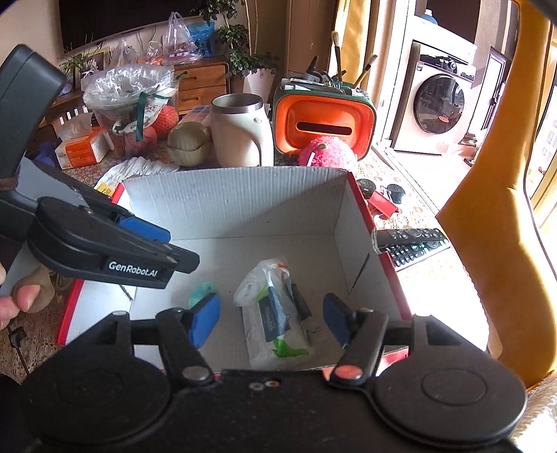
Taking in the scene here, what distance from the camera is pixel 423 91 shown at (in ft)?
4.24

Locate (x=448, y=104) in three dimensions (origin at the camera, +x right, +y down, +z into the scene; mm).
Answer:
(1279, -973, 1388)

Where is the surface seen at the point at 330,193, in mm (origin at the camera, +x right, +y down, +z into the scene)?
(70, -54, 311)

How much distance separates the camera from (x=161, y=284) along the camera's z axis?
14.0 centimetres

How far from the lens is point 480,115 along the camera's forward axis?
1.57 m

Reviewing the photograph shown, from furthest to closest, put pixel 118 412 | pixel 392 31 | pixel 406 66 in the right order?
1. pixel 406 66
2. pixel 392 31
3. pixel 118 412

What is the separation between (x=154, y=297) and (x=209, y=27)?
1.88 m

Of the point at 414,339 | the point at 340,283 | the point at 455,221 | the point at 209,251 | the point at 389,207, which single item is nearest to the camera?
the point at 414,339

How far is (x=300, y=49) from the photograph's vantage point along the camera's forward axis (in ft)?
4.34

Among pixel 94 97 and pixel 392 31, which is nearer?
pixel 94 97

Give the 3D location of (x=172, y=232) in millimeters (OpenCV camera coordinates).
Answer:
(-140, -7, 339)

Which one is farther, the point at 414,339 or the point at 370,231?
the point at 370,231

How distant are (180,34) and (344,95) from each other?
5.153 ft

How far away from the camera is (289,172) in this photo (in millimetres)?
289

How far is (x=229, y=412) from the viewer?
0.04m

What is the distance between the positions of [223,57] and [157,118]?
4.272 ft

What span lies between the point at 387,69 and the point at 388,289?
5.051 ft

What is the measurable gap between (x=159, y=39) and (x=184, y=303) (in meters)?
1.88

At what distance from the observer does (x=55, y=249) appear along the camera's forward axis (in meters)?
0.08

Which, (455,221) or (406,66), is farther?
(406,66)

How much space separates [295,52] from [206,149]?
4.576ft

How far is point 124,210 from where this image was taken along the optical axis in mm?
182

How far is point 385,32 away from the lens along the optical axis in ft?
3.35
